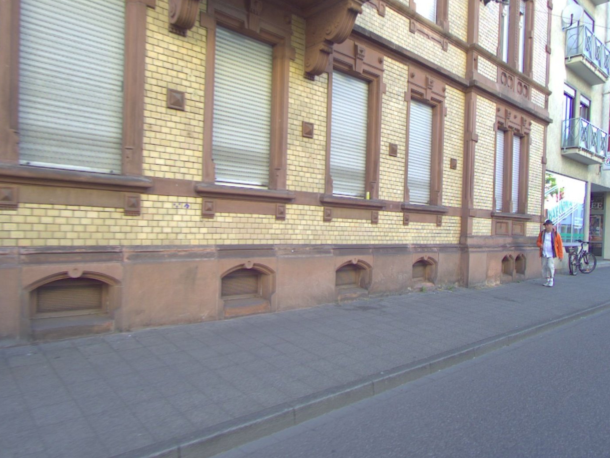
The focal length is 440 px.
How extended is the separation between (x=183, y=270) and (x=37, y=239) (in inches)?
63.8

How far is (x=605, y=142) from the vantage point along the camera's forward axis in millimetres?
15556

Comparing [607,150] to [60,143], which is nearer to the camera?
[60,143]

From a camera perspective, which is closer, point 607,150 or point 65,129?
point 65,129

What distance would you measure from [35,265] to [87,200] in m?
0.83

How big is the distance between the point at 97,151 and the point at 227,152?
1.74 m

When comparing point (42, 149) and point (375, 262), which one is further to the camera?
point (375, 262)

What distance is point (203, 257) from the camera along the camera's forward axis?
225 inches

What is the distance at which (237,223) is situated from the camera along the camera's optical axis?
617 cm

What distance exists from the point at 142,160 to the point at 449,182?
699cm

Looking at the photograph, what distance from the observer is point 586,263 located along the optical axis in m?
16.3

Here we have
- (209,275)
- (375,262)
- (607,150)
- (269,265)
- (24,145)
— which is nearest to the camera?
(24,145)

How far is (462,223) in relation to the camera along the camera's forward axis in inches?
402

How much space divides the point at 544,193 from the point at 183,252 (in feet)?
37.8

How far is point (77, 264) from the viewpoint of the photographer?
4.69m

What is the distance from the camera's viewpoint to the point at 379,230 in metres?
8.24

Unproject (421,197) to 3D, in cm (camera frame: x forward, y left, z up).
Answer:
(946, -252, 67)

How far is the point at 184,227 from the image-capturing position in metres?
5.64

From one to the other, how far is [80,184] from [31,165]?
1.59ft

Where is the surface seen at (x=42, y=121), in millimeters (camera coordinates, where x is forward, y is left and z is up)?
(4713, 2809, 1106)

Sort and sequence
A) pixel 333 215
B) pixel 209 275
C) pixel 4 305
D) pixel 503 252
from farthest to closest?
1. pixel 503 252
2. pixel 333 215
3. pixel 209 275
4. pixel 4 305

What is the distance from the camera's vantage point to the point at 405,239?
879 centimetres

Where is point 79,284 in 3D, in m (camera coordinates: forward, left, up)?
(4.94, 2.54, -0.60)
